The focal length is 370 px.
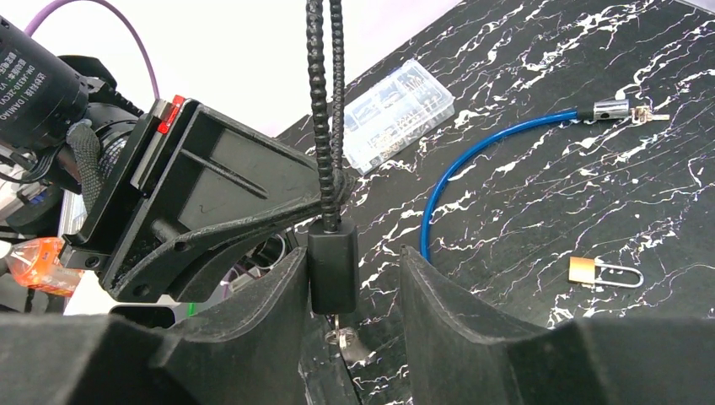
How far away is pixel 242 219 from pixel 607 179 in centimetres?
48.9

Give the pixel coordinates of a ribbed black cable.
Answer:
[316,110]

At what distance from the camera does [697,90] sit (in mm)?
476

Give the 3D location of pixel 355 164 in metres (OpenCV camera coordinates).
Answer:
(-0.005, -0.071, 0.628)

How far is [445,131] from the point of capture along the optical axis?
617 millimetres

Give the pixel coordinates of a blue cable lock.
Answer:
[609, 109]

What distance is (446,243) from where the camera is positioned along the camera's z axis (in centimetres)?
52.4

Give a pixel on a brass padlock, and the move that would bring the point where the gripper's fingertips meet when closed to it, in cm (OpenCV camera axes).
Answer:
(584, 270), offset (26.7, 5.6, 27.5)

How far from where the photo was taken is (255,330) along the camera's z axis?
7.2 cm

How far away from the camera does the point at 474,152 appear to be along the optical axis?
57.1 cm

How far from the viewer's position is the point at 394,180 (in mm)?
615

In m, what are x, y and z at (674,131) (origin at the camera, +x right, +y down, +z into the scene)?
(0.406, -0.096, 0.464)

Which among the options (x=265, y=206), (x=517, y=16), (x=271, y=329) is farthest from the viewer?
(x=517, y=16)

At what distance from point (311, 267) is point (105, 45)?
67.2 centimetres

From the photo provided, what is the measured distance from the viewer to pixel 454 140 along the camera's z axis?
0.599m

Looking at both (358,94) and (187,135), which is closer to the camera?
(187,135)

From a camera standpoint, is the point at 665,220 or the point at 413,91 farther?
the point at 413,91

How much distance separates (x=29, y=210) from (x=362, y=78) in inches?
45.31

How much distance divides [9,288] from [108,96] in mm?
2757

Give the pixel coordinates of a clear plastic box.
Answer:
(396, 114)

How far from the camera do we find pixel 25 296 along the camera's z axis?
7.318ft
